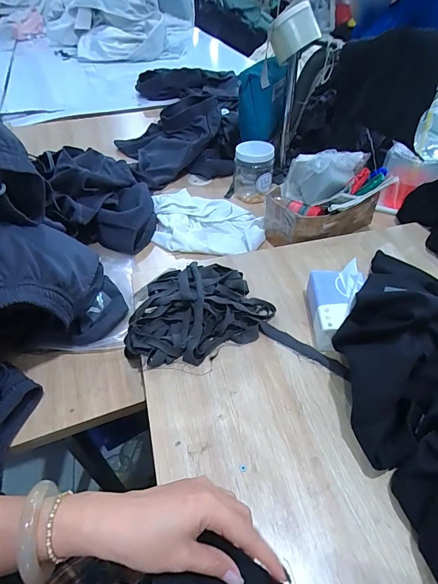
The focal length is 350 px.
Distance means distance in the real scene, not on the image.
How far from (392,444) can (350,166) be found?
1.753 ft

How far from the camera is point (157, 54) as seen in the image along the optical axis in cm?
174.6

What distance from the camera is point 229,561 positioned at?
28.8 centimetres

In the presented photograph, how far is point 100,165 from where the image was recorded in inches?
31.44

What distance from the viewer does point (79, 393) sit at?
51.1 cm

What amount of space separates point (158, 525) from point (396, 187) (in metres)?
0.82

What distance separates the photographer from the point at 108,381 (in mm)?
525

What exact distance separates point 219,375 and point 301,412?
12.0cm

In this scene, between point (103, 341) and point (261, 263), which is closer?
point (103, 341)

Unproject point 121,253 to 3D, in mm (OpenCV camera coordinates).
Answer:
(-206, -80, 727)

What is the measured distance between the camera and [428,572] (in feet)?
1.10

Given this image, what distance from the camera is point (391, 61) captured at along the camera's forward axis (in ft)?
2.15

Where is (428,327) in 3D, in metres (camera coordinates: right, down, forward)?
(0.273, 0.046, 0.452)

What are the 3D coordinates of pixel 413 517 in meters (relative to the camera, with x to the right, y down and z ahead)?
(0.196, 0.228, 0.350)

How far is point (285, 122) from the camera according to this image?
0.88 metres

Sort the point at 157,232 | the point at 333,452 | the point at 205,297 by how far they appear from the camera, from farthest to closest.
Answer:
the point at 157,232
the point at 205,297
the point at 333,452

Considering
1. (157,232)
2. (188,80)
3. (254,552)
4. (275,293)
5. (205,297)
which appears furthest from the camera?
(188,80)

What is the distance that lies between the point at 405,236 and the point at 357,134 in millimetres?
336

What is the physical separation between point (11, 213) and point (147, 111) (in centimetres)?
104.4

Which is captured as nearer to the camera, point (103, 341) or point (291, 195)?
point (103, 341)

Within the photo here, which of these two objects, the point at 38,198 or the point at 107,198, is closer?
the point at 38,198

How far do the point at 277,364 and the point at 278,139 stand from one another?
2.157ft

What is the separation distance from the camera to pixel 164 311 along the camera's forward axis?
0.52 meters
